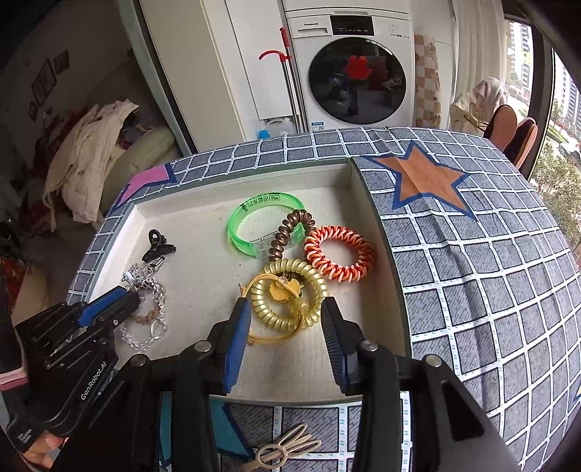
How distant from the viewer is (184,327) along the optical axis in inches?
6.64

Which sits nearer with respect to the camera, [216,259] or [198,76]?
[216,259]

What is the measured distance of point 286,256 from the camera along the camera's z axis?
195 mm

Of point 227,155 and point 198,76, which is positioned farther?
point 198,76

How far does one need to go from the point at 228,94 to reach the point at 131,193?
2.131ft

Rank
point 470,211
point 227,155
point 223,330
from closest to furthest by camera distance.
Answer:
point 223,330 → point 470,211 → point 227,155

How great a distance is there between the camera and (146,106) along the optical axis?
0.828 metres

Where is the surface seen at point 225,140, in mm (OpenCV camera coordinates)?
(-273, -502, 931)

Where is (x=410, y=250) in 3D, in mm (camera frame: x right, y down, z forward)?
(111, 2, 176)

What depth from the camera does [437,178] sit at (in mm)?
224

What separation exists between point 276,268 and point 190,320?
8.8 centimetres

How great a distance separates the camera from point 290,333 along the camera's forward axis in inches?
5.94

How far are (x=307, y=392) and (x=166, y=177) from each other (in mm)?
397

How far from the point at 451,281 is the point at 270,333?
0.507 ft

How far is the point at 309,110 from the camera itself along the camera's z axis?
1.011m

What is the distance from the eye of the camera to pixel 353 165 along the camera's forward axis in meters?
0.211

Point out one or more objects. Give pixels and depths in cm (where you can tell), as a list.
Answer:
- tray [381,232]: 15.5 cm
- detergent jug [277,128]: 113.7 cm
- yellow coil tie [288,297]

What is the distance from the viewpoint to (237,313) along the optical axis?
0.102m
